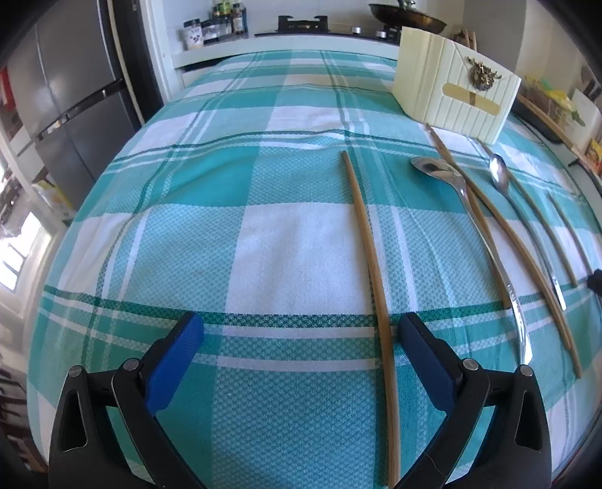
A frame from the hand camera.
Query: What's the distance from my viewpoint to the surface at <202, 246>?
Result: 13.5 centimetres
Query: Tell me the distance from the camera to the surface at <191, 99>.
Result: 28.6 centimetres
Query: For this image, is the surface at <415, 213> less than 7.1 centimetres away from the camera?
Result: No
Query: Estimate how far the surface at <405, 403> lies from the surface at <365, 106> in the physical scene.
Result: 30.7 centimetres
